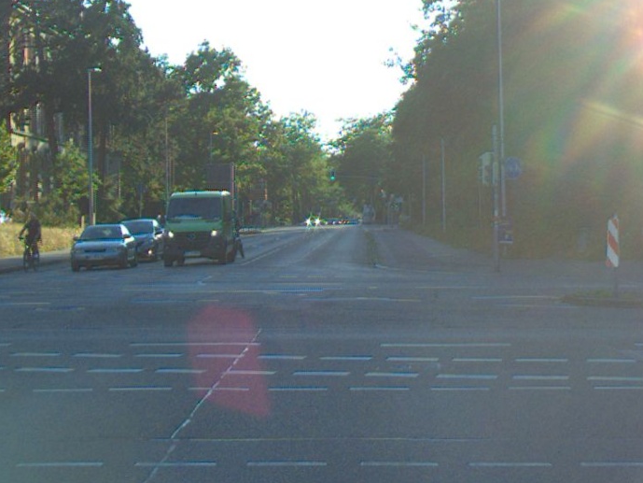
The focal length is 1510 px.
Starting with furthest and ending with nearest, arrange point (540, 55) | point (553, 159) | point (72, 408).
point (540, 55) > point (553, 159) > point (72, 408)

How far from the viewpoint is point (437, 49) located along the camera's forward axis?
53625mm

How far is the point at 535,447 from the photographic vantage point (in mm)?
10070

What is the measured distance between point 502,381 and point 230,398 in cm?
258

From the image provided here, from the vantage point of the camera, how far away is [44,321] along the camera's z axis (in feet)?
72.2

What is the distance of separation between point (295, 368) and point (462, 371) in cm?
170

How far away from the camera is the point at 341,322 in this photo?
2137 centimetres

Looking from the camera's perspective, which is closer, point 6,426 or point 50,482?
point 50,482

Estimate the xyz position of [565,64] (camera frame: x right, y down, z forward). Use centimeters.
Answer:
(736, -507, 4504)

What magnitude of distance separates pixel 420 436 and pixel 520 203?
129 feet

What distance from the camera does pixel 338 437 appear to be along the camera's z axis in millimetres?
10486

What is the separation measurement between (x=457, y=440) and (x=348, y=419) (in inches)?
56.0

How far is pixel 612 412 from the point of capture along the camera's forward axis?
11.6 m

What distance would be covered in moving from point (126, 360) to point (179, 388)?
2.93 meters

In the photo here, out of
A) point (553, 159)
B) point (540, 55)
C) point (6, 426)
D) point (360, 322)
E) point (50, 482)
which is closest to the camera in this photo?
point (50, 482)

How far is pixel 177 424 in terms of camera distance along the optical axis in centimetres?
1113

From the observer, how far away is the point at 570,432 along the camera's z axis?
35.0 ft

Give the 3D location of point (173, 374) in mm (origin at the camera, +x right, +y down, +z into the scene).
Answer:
(-1435, 1227, 14752)

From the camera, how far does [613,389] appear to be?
13.3 metres

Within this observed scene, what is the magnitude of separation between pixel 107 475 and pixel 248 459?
3.05ft

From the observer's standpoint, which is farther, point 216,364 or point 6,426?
point 216,364

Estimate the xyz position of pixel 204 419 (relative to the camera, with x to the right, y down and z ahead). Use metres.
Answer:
(-0.87, 1.28, 11.49)

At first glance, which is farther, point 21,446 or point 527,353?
point 527,353
